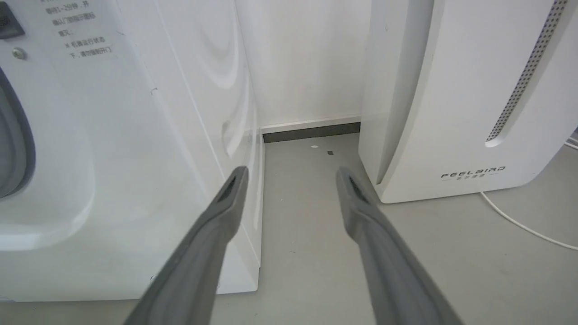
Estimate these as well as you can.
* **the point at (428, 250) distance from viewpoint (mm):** 466
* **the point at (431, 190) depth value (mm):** 519
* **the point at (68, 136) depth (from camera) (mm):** 202
